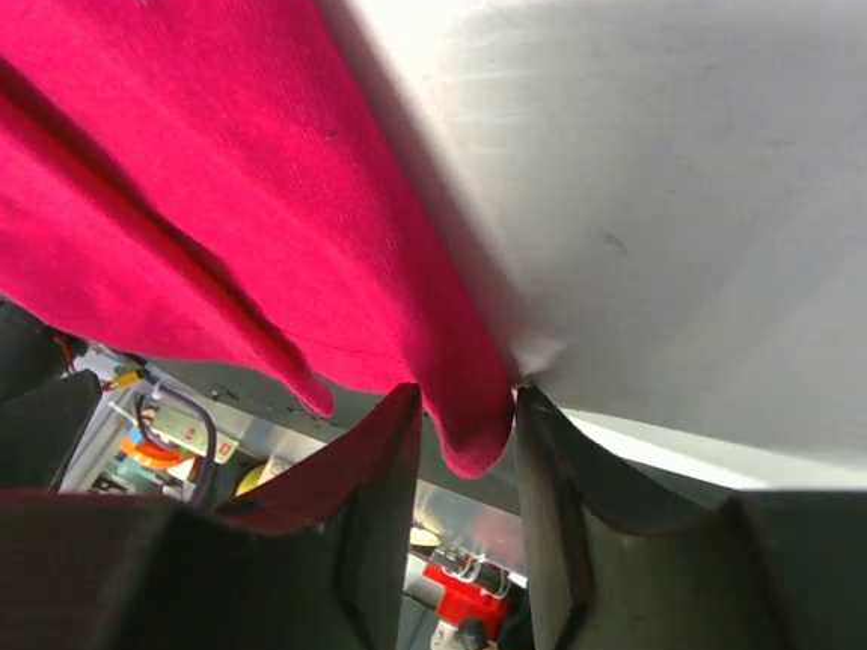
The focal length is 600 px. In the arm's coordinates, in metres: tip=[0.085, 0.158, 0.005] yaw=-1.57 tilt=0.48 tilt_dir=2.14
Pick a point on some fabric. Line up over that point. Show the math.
Fabric: at (213, 205)
Going straight down, the gripper lands at: (467, 395)
Error right in the image ≈ -0.061 m
Error up in the image ≈ 0.041 m
Image right, in the arm's axes = (cos(yaw), sin(yaw)) = (cos(-1.57), sin(-1.57)) = (0.001, -1.000)
Image up, in the arm's axes = (-sin(yaw), cos(yaw)) = (1.000, 0.001)
Move = error right * image right + error up * image up = -0.061 * (0.001, -1.000) + 0.041 * (1.000, 0.001) = (0.041, 0.061) m
Goal = tip + move = (0.085, 0.158) + (0.041, 0.061) = (0.126, 0.219) m
Length of the move = sqrt(0.041^2 + 0.061^2) = 0.073 m
Already lined up (within 0.02 m)? 0.073 >= 0.02, so no
